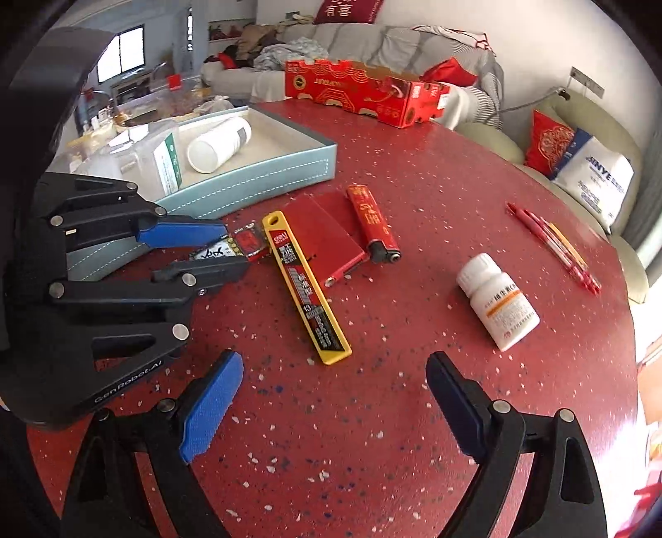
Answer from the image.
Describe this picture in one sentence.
A black gripper with blue pads is held over a speckled red table with a yellow case, a white bottle, pens, a tray and a red box on it, with a sofa and a chair behind.

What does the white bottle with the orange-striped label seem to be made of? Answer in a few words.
White plastic

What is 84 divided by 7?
84 divided by 7 is 12.

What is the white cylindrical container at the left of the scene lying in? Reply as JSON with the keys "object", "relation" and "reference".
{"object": "white cylindrical container", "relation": "in", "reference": "blue-grey tray"}

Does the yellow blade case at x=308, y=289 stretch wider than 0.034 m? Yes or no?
no

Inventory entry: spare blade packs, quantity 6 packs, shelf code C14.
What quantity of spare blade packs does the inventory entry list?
The entry lists 6 packs of spare blades.

